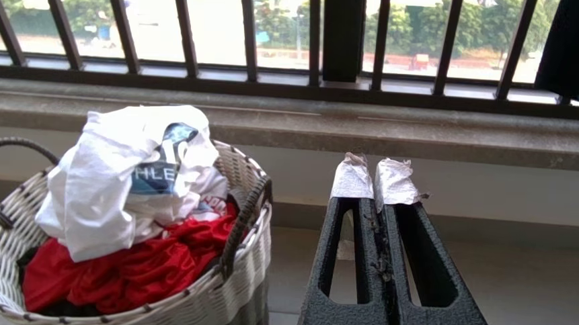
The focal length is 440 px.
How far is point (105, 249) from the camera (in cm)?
46.3
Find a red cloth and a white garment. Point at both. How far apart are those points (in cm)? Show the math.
Red cloth: at (119, 281), depth ≈ 48.6 cm
White garment: at (136, 178), depth ≈ 49.7 cm
Offset across the image ≈ 11.6 cm
Depth offset = 49.7 - 48.6 = 1.1 cm
Straight-line distance = sqrt(offset across the image^2 + depth offset^2) = sqrt(11.6^2 + 1.1^2) = 11.7 cm
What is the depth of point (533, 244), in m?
0.999
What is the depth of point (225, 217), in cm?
59.3
